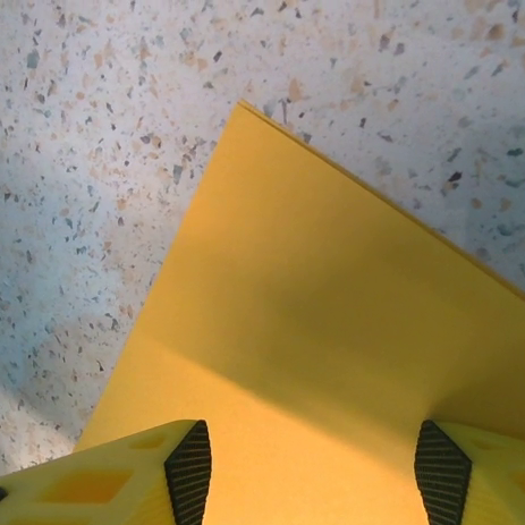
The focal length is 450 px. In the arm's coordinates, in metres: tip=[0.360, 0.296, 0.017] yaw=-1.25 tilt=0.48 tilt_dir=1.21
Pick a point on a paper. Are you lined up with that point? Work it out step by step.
Paper: at (310, 322)
Going straight down, the gripper lands at: (330, 423)
Gap right in the picture: about -0.004 m
Gap up in the picture: about 0.023 m
Picture right, in the arm's axes = (cos(yaw), sin(yaw)) = (cos(-1.25), sin(-1.25)) = (0.315, -0.949)
Picture up, in the arm's axes = (-sin(yaw), cos(yaw)) = (0.949, 0.315)
Move = gap right * picture right + gap up * picture up = -0.004 * (0.315, -0.949) + 0.023 * (0.949, 0.315) = (0.021, 0.011) m
Goal = tip + move = (0.360, 0.296) + (0.021, 0.011) = (0.381, 0.307) m
Length of the move = sqrt(0.021^2 + 0.011^2) = 0.024 m
Lined up (within 0.02 m)? 0.024 >= 0.02, so no
